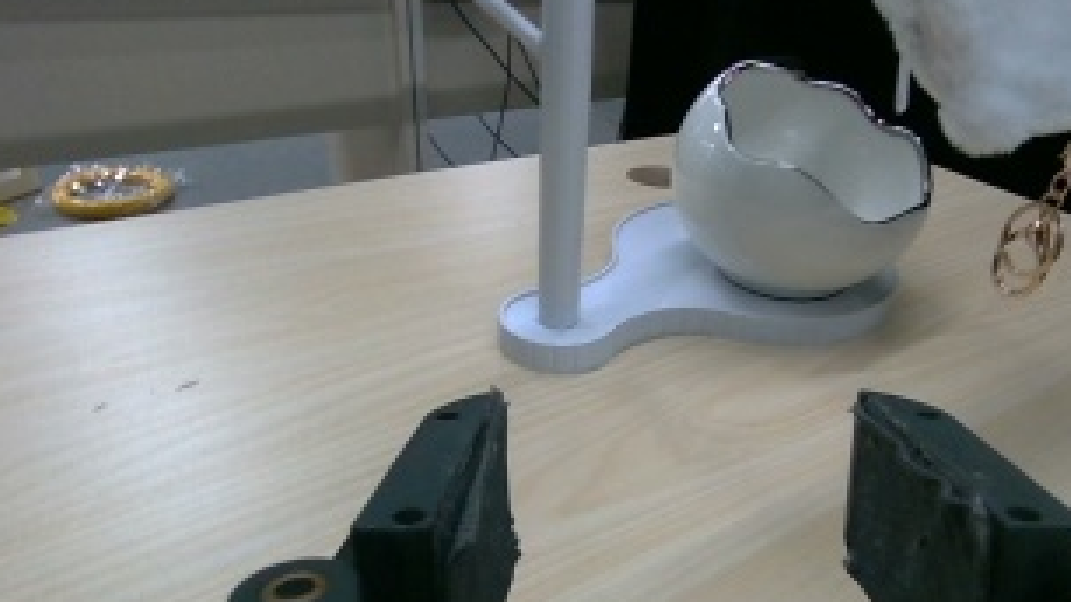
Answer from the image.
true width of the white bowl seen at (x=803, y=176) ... 5.0 inches
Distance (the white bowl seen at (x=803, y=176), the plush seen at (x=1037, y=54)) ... 4.6 inches
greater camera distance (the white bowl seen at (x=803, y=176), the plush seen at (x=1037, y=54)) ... the white bowl
